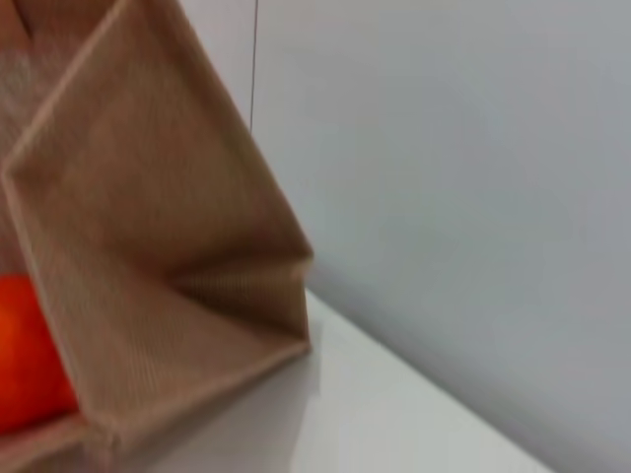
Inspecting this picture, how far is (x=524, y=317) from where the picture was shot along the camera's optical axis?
35.2 centimetres

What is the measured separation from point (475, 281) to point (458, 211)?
45 millimetres

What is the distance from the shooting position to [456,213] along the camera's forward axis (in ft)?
1.20

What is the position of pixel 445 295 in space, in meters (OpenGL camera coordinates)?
(0.081, -0.038, -0.395)

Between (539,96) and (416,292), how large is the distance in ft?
0.53

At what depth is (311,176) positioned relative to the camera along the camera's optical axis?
1.520 ft

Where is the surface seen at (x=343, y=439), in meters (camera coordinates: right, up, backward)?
(0.011, -0.109, -0.322)

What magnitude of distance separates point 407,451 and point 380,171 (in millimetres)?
180

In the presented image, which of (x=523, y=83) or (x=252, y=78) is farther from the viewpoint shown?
(x=252, y=78)

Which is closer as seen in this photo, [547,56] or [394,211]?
[547,56]

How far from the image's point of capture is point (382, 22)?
36.3cm

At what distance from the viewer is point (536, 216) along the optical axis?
0.33m

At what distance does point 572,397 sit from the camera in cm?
34.2

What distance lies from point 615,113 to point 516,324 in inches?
5.35

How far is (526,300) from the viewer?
1.138ft

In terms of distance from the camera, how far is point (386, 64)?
37.0 centimetres
